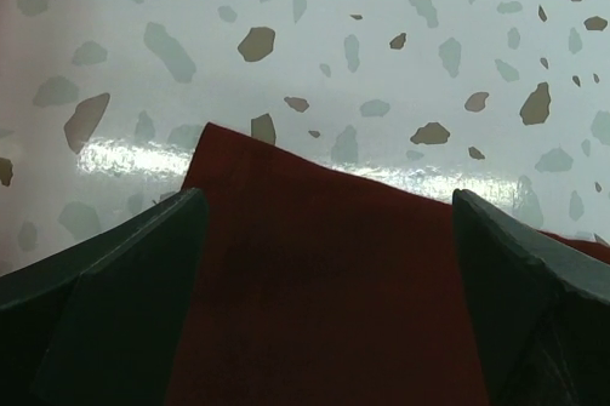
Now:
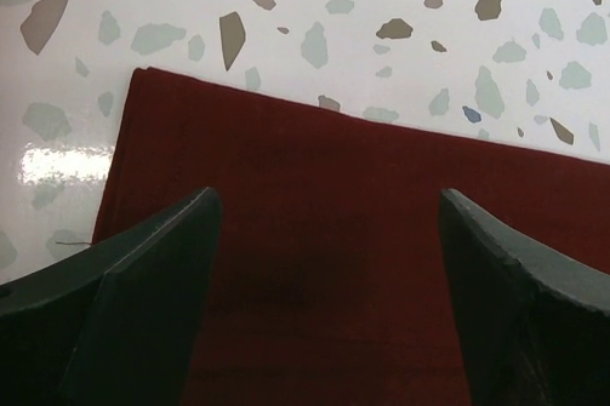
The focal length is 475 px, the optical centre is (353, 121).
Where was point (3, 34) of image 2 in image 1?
[48, 133]
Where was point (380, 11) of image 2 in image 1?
[416, 114]
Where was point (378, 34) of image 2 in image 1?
[413, 139]
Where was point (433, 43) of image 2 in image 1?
[471, 149]
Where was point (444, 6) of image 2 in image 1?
[486, 109]
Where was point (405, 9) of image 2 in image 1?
[444, 112]
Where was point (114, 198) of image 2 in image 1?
hidden
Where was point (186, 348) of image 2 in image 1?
on the gripper
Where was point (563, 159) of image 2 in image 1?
hidden
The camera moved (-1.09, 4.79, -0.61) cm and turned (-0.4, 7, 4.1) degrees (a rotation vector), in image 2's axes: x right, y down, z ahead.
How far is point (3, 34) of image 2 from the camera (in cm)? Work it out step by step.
In image 1: (48, 133)
Lens distortion: small
Corrected for the turn = (48, 133) rotated by (0.4, -7, -4.1) degrees = (-40, 157)
Disparity in y = 157 - 34 = 123 px
Pixels from centre = 157 - 121 = 36 px
Depth = (focal length * move down - pixels from centre * move ahead) / disparity = (475 * 4.79 - 36 * (-0.61)) / 123 = (2275.25 - (-21.96)) / 123 = 2297.21 / 123 = 18.7 cm
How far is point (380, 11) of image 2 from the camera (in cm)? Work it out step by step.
In image 1: (416, 114)
Lens distortion: small
Corrected for the turn = (416, 114) rotated by (0.4, -7, -4.1) degrees = (357, 108)
Disparity in y = 108 - 11 = 97 px
Pixels from centre = 108 - 121 = -13 px
Depth = (focal length * move down - pixels from centre * move ahead) / disparity = (475 * 4.79 - (-13) * (-0.61)) / 97 = (2275.25 - 7.93) / 97 = 2267.32 / 97 = 23.4 cm
